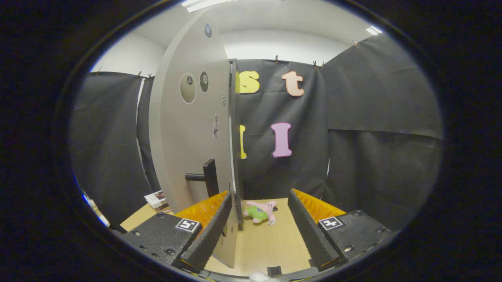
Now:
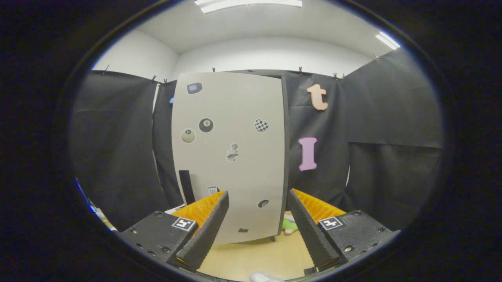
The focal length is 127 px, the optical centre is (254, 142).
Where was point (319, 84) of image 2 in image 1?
[296, 71]
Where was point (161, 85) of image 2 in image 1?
[146, 80]
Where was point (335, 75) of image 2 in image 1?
[314, 63]
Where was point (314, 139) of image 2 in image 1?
[288, 125]
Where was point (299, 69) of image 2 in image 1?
[275, 57]
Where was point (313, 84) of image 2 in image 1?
[289, 71]
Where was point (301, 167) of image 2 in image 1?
[274, 154]
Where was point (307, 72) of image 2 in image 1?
[283, 60]
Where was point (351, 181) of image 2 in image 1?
[332, 171]
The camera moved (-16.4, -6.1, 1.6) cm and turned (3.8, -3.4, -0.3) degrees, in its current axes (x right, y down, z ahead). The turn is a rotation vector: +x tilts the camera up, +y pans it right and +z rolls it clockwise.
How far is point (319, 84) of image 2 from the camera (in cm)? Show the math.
Match in image 1: (296, 71)
Lens distortion: too large to triangulate
Estimated depth ≈ 94.9 cm
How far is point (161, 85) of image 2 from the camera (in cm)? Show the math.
Match in image 1: (146, 80)
Lens distortion: too large to triangulate
Estimated depth ≈ 96.0 cm
